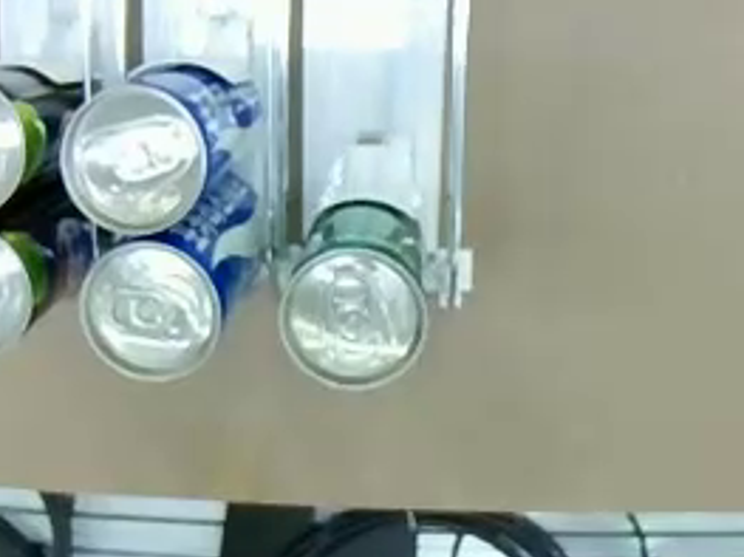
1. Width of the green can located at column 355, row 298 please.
4.9 cm
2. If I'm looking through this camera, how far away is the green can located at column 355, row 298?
35.4 cm
